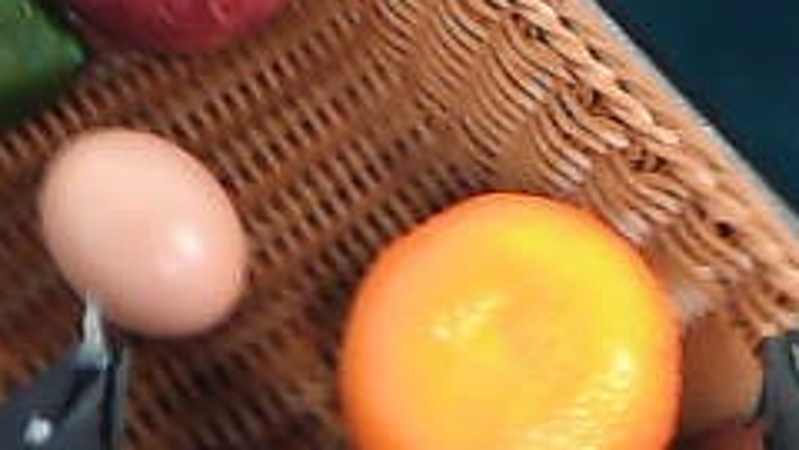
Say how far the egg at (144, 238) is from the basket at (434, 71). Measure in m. Approximately 0.092 metres.
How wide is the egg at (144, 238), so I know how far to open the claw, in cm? The egg at (144, 238): about 4.2 centimetres.
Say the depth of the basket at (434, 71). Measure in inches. Close to 16.1 inches.
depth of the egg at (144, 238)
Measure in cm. 36.1 centimetres or so.
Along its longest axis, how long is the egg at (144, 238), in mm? I make the egg at (144, 238) about 60 millimetres.
